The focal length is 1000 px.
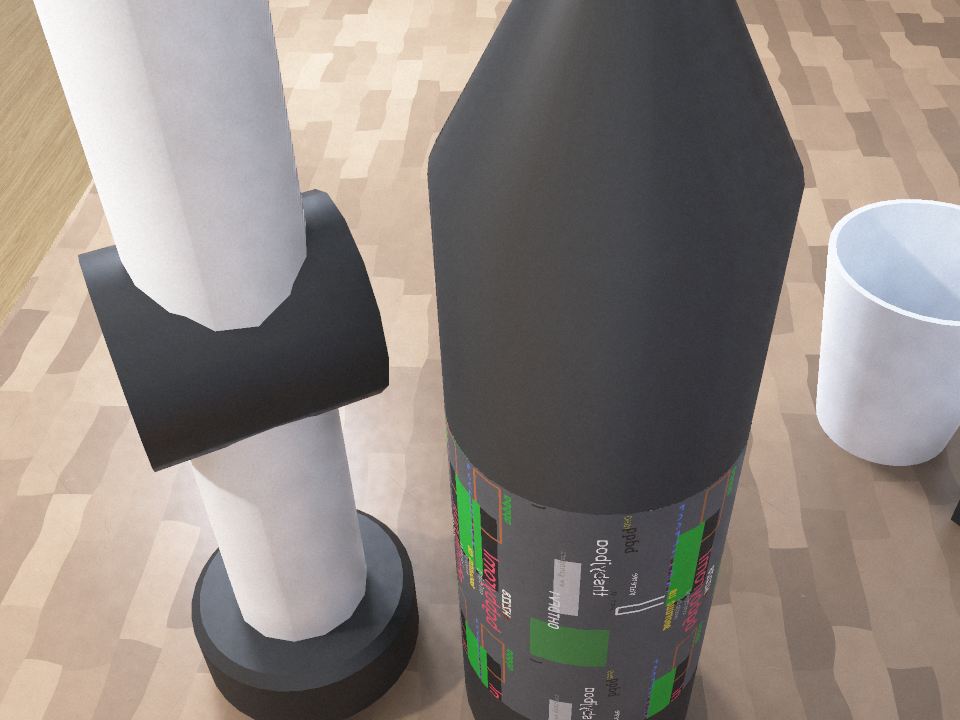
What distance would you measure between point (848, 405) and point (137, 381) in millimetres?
323

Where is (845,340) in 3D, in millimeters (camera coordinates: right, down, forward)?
(158, -8, 435)

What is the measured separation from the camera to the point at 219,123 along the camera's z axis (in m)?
0.23

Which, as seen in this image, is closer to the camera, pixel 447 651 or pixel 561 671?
pixel 561 671

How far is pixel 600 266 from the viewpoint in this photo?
0.21 meters

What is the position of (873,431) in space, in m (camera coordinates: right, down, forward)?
(0.179, 0.032, 0.456)

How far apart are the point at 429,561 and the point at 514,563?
0.521 ft

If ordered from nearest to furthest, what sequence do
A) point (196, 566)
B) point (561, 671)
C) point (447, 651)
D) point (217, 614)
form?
point (561, 671)
point (217, 614)
point (447, 651)
point (196, 566)

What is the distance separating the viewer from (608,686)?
0.32 meters

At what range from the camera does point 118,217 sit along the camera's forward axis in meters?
0.25

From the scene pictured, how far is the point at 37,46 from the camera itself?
2630 millimetres

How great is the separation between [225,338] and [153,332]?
18 mm

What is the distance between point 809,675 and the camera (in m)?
0.39

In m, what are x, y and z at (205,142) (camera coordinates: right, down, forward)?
(-0.063, -0.050, 0.230)

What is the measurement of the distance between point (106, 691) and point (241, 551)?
0.367 feet

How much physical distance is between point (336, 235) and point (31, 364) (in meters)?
0.33

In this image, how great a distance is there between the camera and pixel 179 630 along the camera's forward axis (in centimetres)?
41.5

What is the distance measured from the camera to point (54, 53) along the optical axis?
224 millimetres

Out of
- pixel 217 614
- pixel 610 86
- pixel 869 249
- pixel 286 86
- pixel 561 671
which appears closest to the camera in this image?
pixel 610 86

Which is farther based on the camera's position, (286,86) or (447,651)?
(286,86)

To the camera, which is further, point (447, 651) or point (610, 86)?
point (447, 651)

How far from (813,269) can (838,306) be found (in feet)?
0.52

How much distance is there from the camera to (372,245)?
23.99 inches
